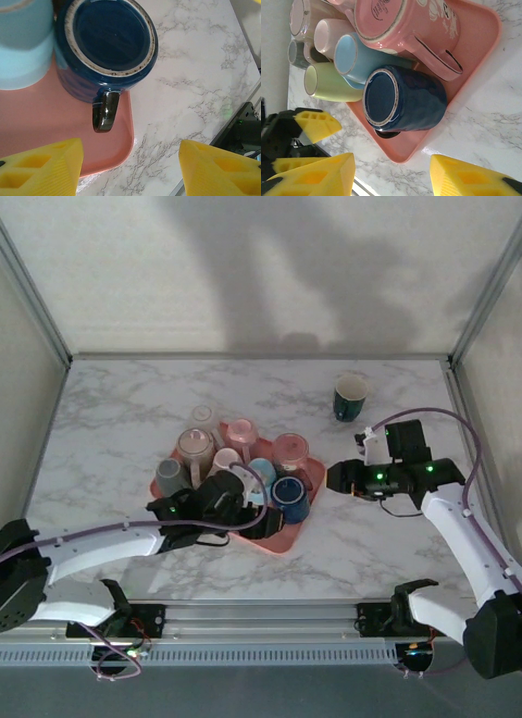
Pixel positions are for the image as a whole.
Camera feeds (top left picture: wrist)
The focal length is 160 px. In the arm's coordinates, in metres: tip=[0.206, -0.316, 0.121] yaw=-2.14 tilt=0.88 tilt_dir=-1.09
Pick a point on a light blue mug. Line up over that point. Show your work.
Light blue mug: at (20, 40)
Going straight down, the gripper lands at: (84, 139)
Error right in the image ≈ -0.065 m
Error up in the image ≈ 0.061 m
Image right, in the arm's axes = (cos(yaw), sin(yaw)) = (cos(-2.14), sin(-2.14)) = (-0.539, -0.842)
Image up, in the arm's axes = (-sin(yaw), cos(yaw)) = (0.842, -0.539)
Move = error right × image right + error up × image up = -0.065 × (-0.539, -0.842) + 0.061 × (0.842, -0.539) = (0.086, 0.022) m
Goal = tip + move = (0.206, -0.316) + (0.086, 0.022) = (0.292, -0.294) m
Length of the move = √(0.086² + 0.022²) = 0.089 m
Lined up to begin with (within 0.02 m)? 0.089 ≥ 0.02, so no
